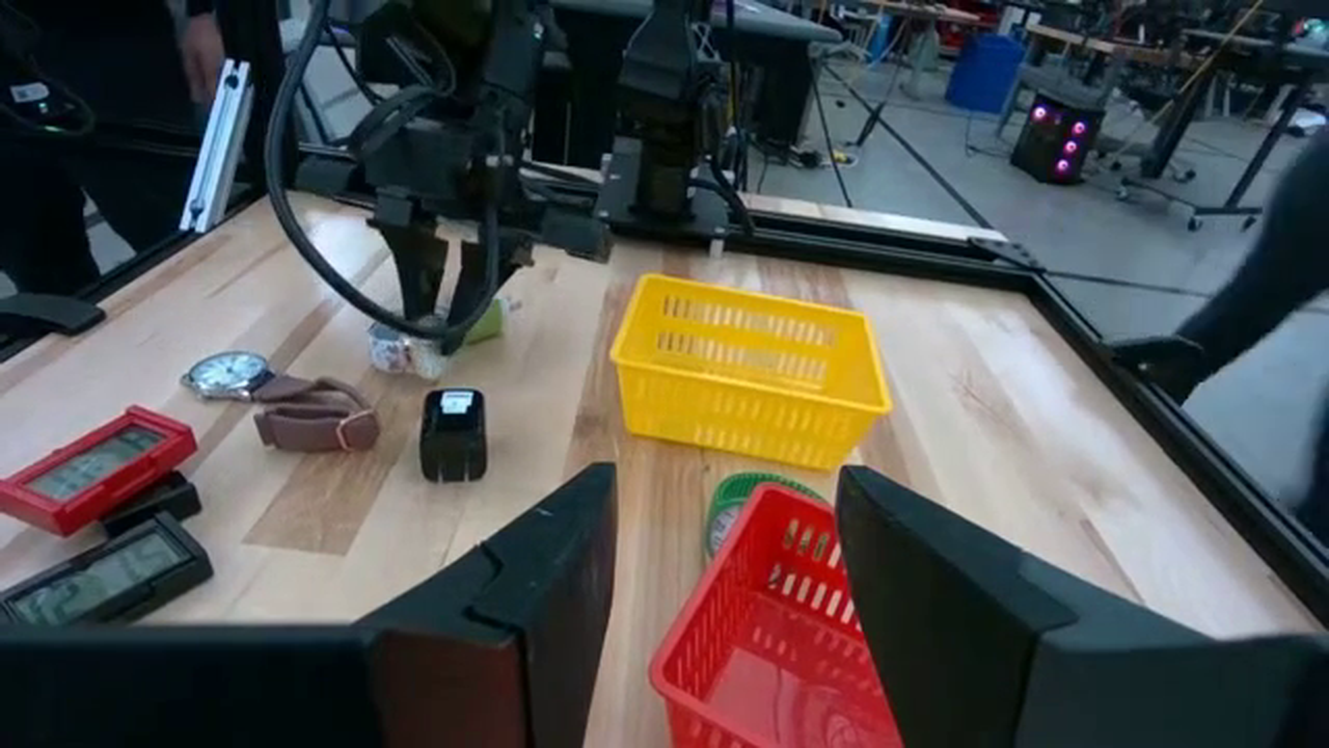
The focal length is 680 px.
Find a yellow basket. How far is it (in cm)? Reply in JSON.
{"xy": [758, 339], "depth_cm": 45.1}
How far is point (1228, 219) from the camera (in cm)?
423.3
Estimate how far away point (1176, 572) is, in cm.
36.5
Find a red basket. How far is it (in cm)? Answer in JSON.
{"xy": [763, 674], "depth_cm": 27.7}
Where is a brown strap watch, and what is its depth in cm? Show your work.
Location: (320, 418)
Opposite edges: (265, 411), (377, 419)
Size in the image = √((377 − 265)² + (419 − 411)²) = 112 px
True size ≈ 5.5 cm
Distance from the camera = focal length × true size ÷ size in the image = 680 × 5.5 ÷ 112 = 33.4 cm
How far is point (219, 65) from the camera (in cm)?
59.6
